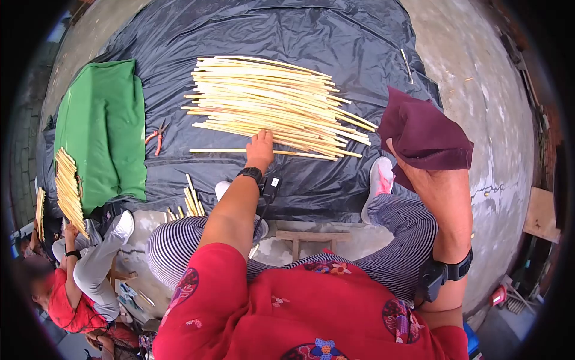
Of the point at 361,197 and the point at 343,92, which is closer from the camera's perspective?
the point at 343,92

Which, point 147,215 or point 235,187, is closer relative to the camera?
point 235,187

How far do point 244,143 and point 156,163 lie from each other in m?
0.42

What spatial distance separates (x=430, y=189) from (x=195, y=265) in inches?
10.89

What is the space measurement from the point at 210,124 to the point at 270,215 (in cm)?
40.0

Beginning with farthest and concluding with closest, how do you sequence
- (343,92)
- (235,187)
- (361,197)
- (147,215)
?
(147,215) → (361,197) → (343,92) → (235,187)

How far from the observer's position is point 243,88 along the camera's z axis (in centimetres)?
54.6

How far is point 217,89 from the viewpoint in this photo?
0.55 metres

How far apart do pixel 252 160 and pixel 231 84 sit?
308 mm

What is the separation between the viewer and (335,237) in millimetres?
686

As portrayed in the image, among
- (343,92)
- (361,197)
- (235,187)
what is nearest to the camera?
(235,187)

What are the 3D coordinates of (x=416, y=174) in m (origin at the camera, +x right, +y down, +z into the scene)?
(0.126, -0.013, 0.148)

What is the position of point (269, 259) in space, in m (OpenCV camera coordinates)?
(-0.072, 0.298, 0.720)

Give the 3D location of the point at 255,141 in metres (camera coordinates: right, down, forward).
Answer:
(-0.095, -0.134, 0.529)

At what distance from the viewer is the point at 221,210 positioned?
29.4cm

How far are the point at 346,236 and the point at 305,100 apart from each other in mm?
528

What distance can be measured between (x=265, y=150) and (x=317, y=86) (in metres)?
0.29

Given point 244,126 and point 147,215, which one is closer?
point 244,126

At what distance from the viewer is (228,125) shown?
0.59 metres

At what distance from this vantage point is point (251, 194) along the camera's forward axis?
36.3cm

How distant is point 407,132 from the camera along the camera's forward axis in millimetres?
122

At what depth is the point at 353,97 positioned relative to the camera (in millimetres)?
588

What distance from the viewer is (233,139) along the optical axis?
2.050 ft
